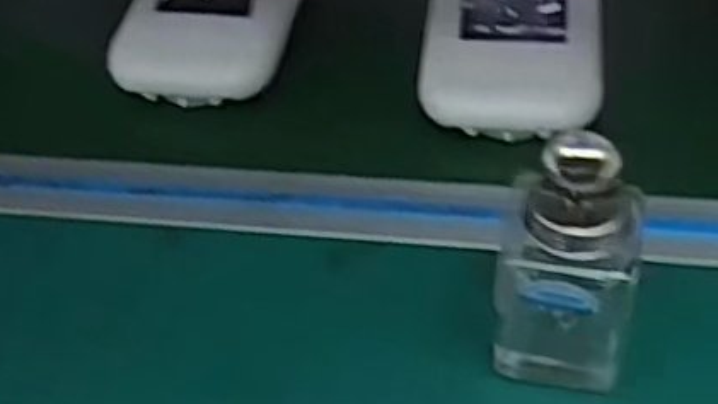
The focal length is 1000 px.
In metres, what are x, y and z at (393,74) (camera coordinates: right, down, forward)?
(0.019, -0.072, 0.570)

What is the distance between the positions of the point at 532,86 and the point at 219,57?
0.589 feet

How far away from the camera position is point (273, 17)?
59.5cm

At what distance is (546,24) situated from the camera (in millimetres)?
567

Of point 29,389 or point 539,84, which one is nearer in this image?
point 539,84

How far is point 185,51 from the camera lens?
1.925ft

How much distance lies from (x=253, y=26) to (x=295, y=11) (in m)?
0.040

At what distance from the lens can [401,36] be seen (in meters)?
0.598

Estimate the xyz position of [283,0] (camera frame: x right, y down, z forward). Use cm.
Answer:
(-4.5, -12.0, 60.6)

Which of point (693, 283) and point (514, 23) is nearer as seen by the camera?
point (693, 283)

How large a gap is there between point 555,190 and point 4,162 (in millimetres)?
334

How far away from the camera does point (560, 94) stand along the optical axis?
53.4 cm

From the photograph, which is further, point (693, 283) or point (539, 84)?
point (539, 84)

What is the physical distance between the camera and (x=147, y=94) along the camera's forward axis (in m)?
0.583

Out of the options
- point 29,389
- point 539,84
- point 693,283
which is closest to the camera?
point 693,283

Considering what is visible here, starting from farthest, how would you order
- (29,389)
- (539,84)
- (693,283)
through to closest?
(29,389) → (539,84) → (693,283)

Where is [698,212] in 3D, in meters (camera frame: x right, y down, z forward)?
(0.169, 0.005, 0.497)

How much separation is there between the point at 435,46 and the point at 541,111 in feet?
0.240

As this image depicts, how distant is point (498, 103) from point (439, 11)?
7.9cm

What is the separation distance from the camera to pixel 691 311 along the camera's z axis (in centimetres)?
47.4

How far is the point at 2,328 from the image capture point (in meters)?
0.594

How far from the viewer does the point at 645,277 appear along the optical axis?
477 mm

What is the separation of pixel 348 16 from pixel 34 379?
0.959ft
